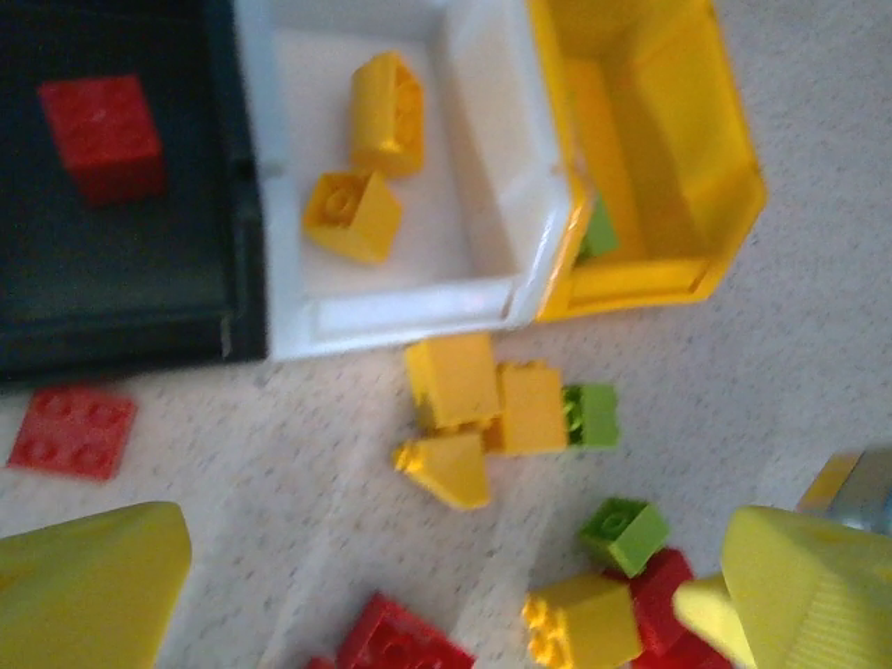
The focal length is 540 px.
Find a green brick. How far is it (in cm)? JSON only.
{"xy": [600, 230], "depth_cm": 28.0}
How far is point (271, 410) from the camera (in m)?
0.238
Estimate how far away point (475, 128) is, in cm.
26.0
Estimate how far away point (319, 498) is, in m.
0.239
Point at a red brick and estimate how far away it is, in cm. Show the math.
Location: (101, 119)
Endpoints: (89, 78), (120, 201)
Size in the image = sqrt((120 - 89)^2 + (201 - 78)^2) = 127 px
Actual size ≈ 4.6 cm
Distance = focal length * actual size / size in the image = 540 * 4.6 / 127 = 19.6 cm
